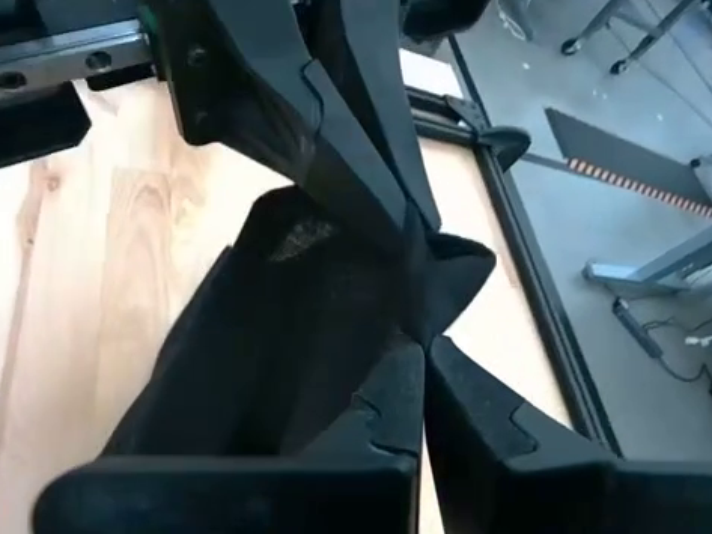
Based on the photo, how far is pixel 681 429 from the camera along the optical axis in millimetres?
1845

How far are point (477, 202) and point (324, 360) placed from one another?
1.656ft

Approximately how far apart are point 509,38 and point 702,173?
164.0 cm

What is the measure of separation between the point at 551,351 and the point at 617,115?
3.13 metres

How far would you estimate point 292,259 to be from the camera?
0.17 m

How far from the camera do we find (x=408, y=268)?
13.0cm

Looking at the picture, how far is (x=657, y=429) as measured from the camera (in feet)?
5.86

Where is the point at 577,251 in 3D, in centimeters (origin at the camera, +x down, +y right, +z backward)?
(-6.7, 99.6, -213.9)

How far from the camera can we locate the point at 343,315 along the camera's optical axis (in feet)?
0.48

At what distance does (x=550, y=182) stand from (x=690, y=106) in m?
2.28

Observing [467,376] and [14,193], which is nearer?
[467,376]

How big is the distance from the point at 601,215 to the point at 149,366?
2479 millimetres

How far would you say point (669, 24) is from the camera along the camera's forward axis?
10.903ft

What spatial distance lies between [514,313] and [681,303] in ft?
7.27

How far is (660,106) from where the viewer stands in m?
3.48

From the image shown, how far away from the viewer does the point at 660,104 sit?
3.50 m

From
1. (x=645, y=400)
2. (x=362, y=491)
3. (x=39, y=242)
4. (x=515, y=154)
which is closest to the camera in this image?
(x=362, y=491)

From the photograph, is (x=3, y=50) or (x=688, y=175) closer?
(x=3, y=50)

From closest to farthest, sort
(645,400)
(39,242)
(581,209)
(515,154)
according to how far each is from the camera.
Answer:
(39,242), (515,154), (645,400), (581,209)

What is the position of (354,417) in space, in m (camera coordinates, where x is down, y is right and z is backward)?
(0.021, 0.000, -0.067)

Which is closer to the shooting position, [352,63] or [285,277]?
[352,63]

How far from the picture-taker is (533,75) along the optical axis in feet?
9.29

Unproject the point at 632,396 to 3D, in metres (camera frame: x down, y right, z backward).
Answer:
(0.503, 1.076, -1.824)
